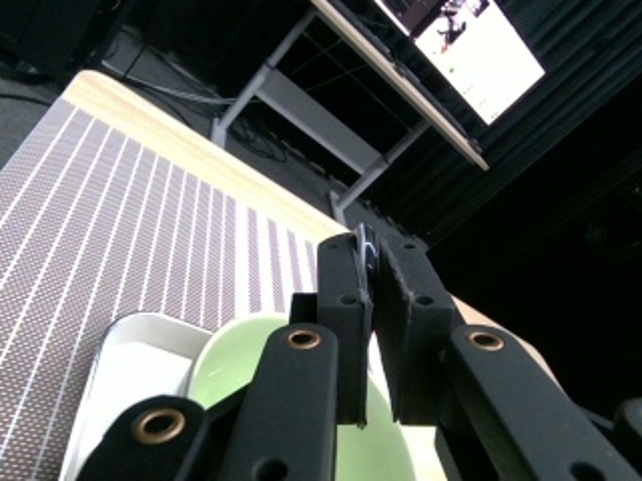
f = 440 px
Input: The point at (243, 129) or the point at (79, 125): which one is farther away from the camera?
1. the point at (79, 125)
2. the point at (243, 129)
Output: 2. the point at (243, 129)
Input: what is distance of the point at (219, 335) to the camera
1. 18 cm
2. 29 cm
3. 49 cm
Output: 1. 18 cm
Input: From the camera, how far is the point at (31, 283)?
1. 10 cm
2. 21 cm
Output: 2. 21 cm
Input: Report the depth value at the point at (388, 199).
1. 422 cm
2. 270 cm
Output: 2. 270 cm
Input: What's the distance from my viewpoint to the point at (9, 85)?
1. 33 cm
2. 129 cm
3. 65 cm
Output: 2. 129 cm
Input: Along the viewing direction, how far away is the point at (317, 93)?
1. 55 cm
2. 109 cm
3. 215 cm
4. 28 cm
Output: 3. 215 cm
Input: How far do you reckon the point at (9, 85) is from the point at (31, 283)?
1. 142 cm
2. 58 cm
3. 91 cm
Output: 1. 142 cm
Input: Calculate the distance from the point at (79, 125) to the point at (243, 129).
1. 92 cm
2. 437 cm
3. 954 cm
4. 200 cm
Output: 4. 200 cm
